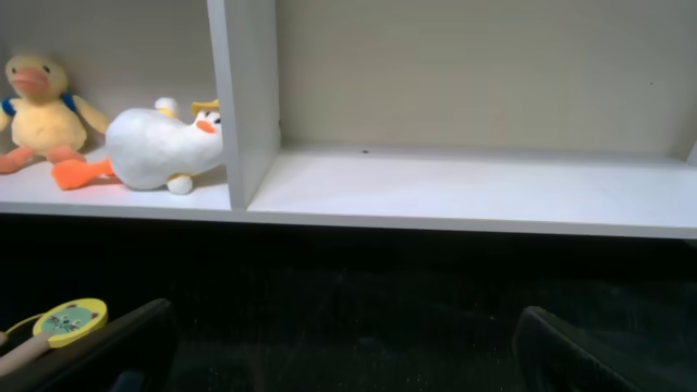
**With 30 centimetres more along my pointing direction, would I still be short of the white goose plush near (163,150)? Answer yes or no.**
no

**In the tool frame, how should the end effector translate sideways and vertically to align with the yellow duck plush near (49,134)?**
32.5 centimetres left; 4.5 centimetres down

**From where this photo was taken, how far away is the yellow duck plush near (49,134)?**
38.0 centimetres

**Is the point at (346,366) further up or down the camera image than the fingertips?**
down

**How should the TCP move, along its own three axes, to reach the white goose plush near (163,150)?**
17.0 centimetres left; 4.0 centimetres down; 22.8 centimetres forward

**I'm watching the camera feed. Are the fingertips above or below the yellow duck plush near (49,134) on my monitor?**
below

